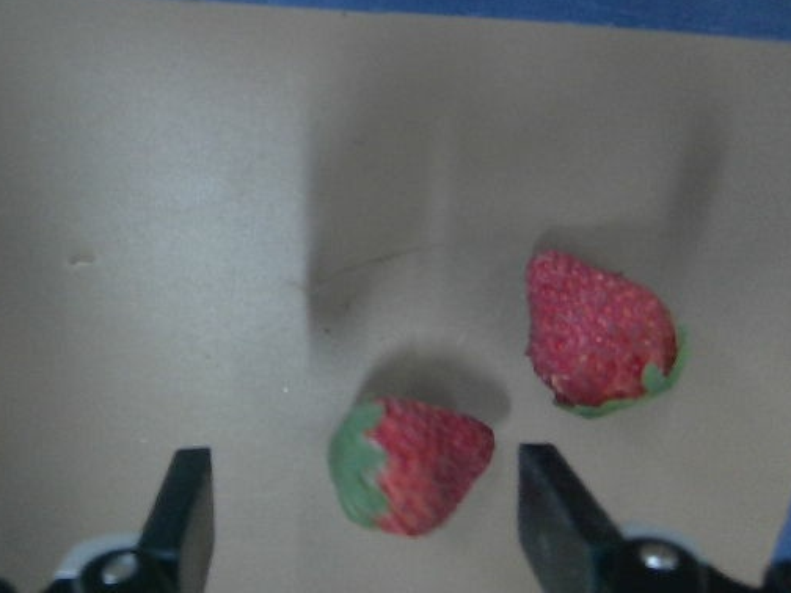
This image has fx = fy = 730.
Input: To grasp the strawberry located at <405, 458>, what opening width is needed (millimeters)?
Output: The span of the strawberry located at <405, 458> from edge to edge is 35 mm.
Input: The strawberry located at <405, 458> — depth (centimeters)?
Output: In camera coordinates, the strawberry located at <405, 458> has a depth of 16.7 cm.
